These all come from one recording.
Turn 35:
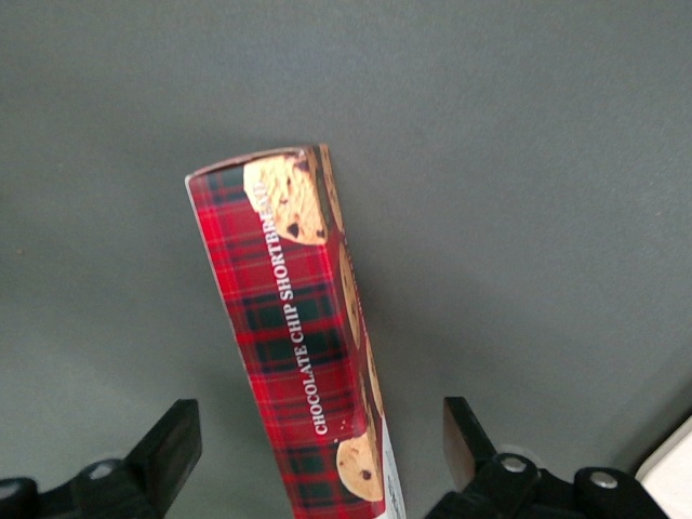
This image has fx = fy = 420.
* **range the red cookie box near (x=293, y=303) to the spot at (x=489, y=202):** 12.5 centimeters.
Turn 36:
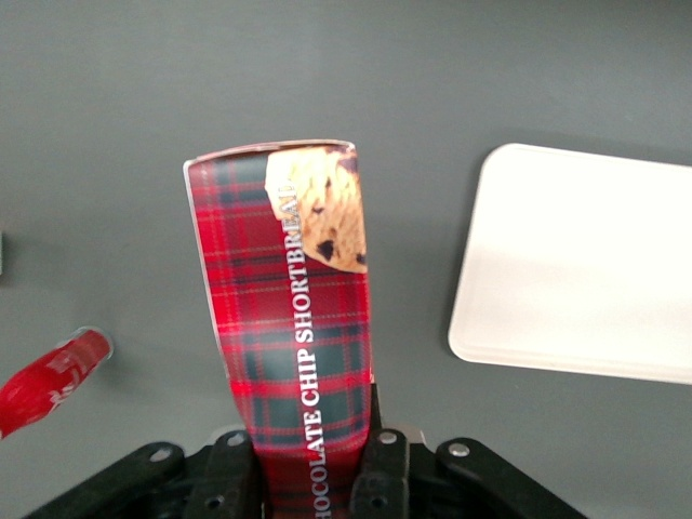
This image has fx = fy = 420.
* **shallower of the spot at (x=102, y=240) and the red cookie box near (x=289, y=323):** The red cookie box near (x=289, y=323).
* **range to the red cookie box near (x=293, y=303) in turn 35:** 14.2 centimeters.
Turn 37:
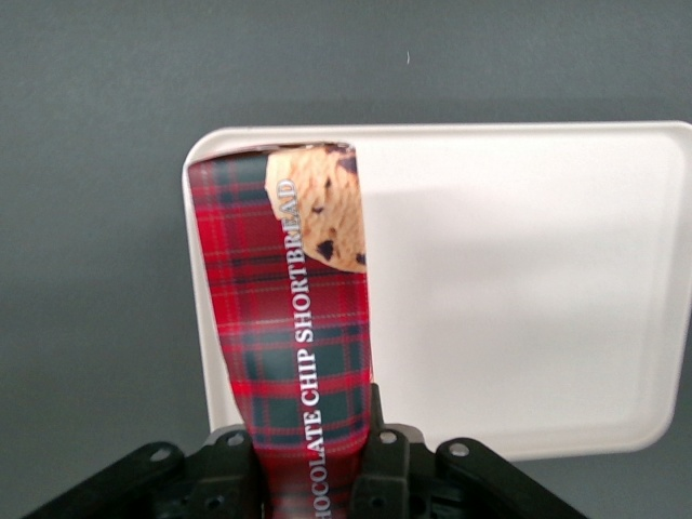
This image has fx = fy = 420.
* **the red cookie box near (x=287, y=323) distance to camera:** 9.6 centimeters.
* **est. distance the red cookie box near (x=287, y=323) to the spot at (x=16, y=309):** 31.5 centimeters.
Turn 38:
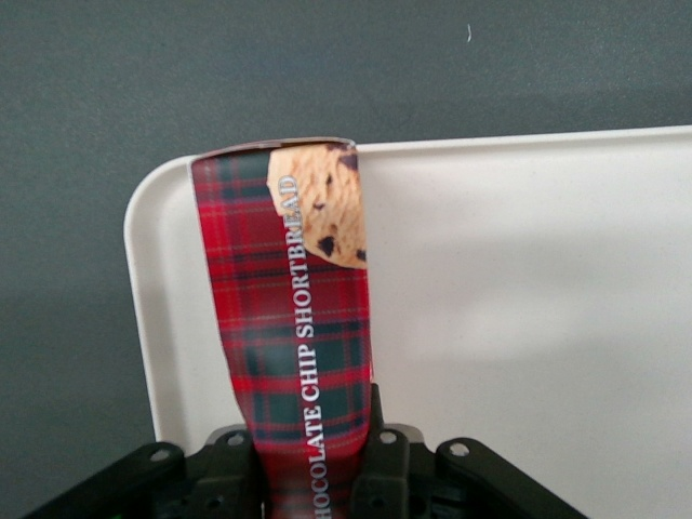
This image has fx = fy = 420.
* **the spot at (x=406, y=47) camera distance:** 18.2 centimeters.
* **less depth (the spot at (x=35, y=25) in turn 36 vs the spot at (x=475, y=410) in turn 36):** The spot at (x=35, y=25) in turn 36.
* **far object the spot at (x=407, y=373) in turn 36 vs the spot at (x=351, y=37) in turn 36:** The spot at (x=407, y=373) in turn 36.
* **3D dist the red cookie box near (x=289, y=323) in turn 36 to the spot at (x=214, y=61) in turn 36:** 42.4 centimeters.
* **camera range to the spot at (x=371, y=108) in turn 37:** 29.6 centimeters.
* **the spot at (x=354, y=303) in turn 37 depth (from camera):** 9.7 centimeters.
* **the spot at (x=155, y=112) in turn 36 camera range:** 44.5 centimeters.
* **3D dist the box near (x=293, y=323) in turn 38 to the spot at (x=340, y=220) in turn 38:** 2.6 centimeters.
